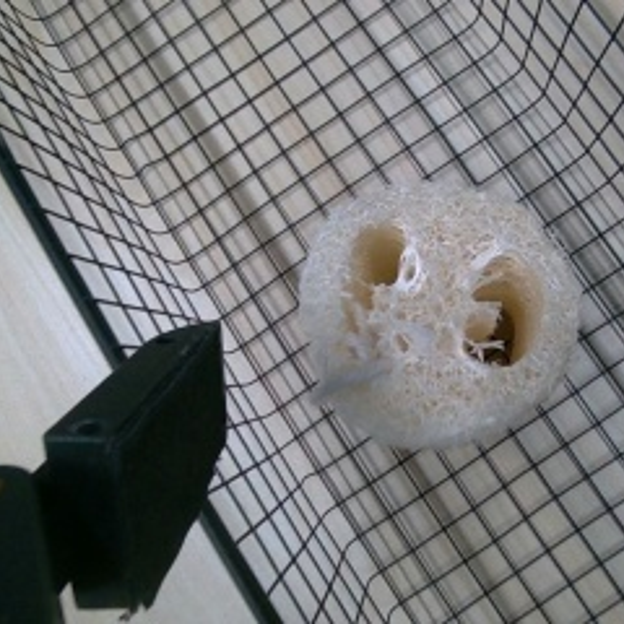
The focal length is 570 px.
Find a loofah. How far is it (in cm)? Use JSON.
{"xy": [440, 313], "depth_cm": 12.0}
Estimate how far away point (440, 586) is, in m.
0.192
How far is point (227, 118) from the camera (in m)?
0.215
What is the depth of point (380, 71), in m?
0.211
